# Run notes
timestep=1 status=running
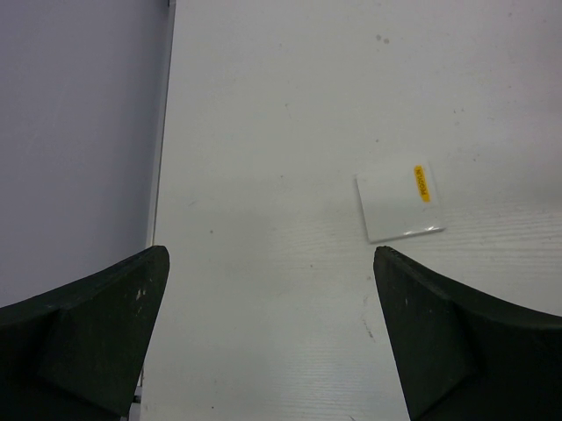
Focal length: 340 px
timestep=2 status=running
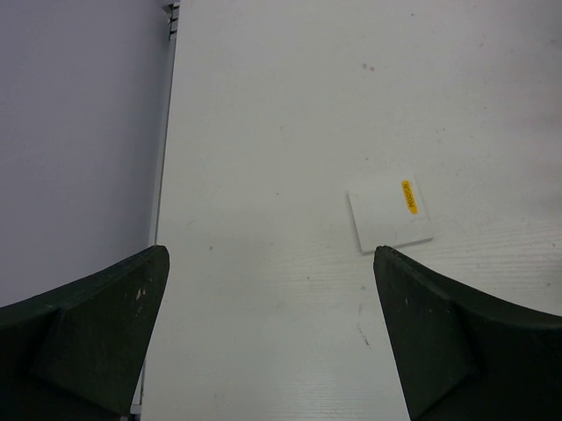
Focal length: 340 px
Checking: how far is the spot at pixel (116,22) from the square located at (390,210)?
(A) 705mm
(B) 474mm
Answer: (B)
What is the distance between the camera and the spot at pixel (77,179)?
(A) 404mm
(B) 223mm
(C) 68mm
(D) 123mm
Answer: (A)
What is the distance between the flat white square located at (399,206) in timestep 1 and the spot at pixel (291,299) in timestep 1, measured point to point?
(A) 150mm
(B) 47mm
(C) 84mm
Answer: (A)
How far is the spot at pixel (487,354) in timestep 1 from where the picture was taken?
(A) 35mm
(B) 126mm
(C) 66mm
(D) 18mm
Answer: (C)
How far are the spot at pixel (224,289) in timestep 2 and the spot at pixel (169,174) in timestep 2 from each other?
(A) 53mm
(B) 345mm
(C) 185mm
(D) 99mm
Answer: (C)
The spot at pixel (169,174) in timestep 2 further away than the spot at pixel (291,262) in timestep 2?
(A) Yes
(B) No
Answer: (A)
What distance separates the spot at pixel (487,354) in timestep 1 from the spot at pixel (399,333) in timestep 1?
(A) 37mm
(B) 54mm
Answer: (B)
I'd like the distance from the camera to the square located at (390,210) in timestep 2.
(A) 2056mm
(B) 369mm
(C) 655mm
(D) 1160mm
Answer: (B)
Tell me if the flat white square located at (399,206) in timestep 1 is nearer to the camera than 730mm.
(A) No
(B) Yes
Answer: (B)
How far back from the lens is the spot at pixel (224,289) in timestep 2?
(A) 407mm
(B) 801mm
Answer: (A)
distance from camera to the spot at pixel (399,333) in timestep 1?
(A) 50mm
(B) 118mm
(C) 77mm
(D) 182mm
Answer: (B)
